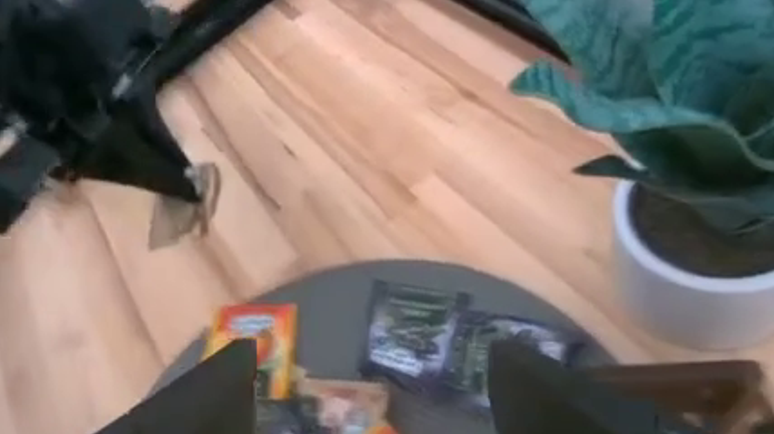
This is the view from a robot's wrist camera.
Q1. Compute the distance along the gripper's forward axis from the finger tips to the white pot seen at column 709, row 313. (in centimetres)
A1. About 15.9 cm

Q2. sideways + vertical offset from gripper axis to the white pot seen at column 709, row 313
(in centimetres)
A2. 17.5 cm to the right, 6.5 cm down

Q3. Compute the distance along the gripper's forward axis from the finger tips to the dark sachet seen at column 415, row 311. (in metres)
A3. About 0.258 m

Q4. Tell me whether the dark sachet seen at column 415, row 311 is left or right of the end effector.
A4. Right

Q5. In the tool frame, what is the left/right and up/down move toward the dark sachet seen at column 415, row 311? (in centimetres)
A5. 4.9 cm to the right, 11.1 cm down

